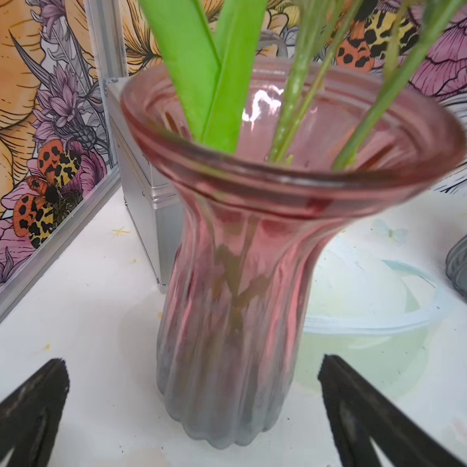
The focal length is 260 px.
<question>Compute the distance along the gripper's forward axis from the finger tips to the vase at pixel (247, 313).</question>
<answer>1.7 cm</answer>
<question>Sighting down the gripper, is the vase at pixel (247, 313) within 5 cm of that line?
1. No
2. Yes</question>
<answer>2</answer>
